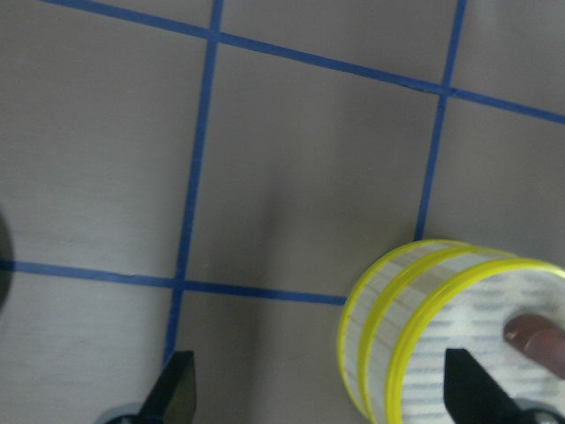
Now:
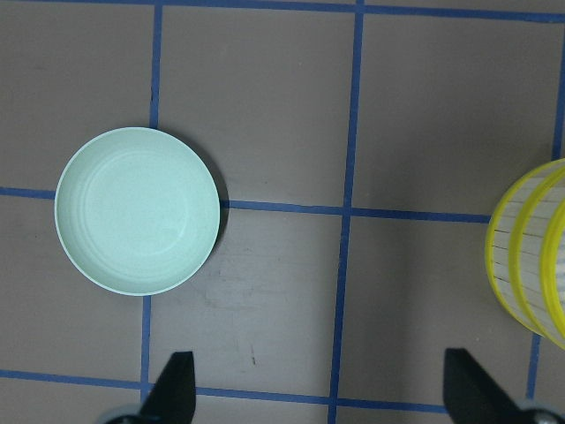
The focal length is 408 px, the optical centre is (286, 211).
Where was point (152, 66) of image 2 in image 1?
out of view
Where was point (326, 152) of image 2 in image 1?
[157, 208]
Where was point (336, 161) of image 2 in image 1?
[170, 220]
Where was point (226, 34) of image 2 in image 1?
[28, 36]
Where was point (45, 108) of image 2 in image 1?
out of view
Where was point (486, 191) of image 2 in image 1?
[344, 269]
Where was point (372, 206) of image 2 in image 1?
[210, 279]
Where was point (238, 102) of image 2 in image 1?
[39, 131]
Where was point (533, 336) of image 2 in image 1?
out of view
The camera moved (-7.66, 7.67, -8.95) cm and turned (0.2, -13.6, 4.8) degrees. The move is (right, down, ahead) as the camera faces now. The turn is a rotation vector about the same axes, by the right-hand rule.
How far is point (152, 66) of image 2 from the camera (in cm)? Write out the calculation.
Match in image 1: out of view, so can't triangulate
Estimated depth: about 50.0 cm
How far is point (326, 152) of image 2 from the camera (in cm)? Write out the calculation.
Match in image 1: (157, 208)
Lens distortion: small
With the camera's turn undone = (157, 208) rotated by (-0.2, 13.6, -4.8) degrees = (258, 216)
Disparity in x = 258 - 326 = -68 px
Pixels from centre = 258 - 286 = -28 px
Depth = (focal length * move right - pixels from centre * move ahead) / disparity = (408 * (-7.66) - (-28) * (-8.95)) / (-68) = (-3125.28 - 250.6) / (-68) = -3375.88 / (-68) = 49.6 cm
